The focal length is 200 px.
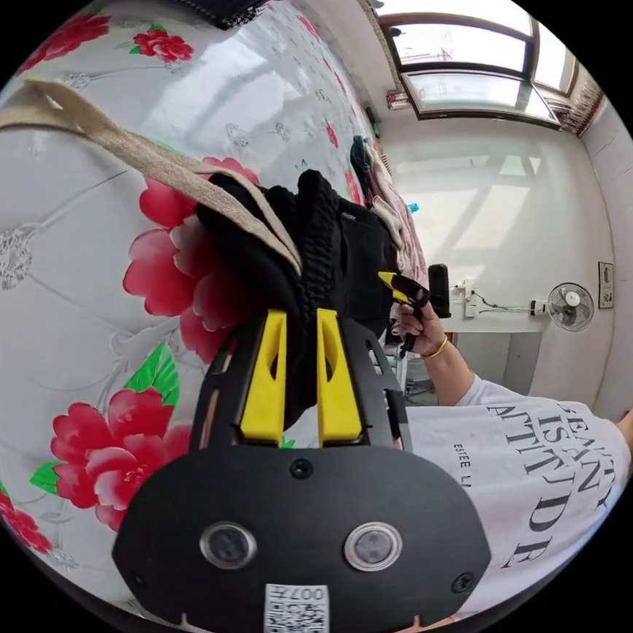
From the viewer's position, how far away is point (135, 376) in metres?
0.102

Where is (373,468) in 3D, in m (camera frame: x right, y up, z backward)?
(0.016, -0.043, -0.048)

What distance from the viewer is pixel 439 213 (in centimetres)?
141.6

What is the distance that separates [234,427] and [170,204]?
0.522ft

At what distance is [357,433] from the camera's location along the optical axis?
2.50 inches

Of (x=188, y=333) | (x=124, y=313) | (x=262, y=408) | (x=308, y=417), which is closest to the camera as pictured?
(x=262, y=408)

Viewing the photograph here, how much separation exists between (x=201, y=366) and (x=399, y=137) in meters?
2.270

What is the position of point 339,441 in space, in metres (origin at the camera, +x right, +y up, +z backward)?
(0.008, -0.043, -0.064)

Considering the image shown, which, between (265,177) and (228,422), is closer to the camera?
(228,422)

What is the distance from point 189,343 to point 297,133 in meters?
0.377

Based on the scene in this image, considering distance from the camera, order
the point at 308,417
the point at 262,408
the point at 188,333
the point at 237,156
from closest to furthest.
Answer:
1. the point at 262,408
2. the point at 188,333
3. the point at 237,156
4. the point at 308,417

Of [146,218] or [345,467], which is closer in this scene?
[345,467]

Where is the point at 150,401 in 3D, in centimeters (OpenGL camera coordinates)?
(-11.7, -6.2, -10.9)

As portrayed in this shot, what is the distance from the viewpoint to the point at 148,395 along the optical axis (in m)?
0.108

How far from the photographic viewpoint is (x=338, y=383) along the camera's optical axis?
0.080m

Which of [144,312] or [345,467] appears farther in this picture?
[144,312]

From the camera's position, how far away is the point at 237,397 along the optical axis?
0.070m

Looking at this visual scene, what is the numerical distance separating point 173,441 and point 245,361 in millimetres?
120

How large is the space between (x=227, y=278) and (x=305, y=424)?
23.9 cm

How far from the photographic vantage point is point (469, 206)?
4.174ft

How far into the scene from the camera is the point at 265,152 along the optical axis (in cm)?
20.9

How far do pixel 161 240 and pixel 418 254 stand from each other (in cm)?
108.0

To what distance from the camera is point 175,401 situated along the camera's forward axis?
127 millimetres
